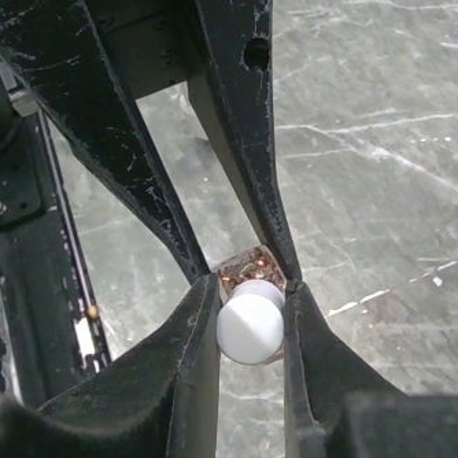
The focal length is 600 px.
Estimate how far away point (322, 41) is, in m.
0.56
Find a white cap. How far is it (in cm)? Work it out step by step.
Pixel: (250, 321)
Endpoints: (217, 322), (283, 322)
Size in the image = 283 - 217 = 66 px
Actual size: about 1.2 cm
Distance = focal length * actual size / size in the image = 600 * 1.2 / 66 = 10.9 cm
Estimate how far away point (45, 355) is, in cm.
46.2
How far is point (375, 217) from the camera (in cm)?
48.6
